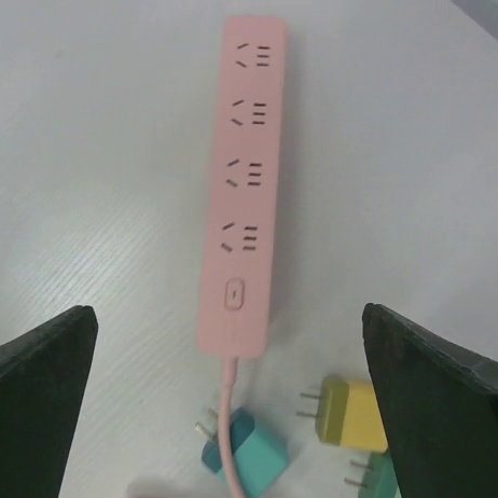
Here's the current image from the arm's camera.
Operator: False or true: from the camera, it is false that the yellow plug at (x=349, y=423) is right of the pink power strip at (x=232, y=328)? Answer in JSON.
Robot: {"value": "false"}
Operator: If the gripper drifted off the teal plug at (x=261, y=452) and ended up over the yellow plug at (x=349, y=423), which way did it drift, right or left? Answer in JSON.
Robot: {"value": "right"}
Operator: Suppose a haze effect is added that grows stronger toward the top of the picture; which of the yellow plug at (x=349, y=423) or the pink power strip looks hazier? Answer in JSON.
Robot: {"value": "the pink power strip"}
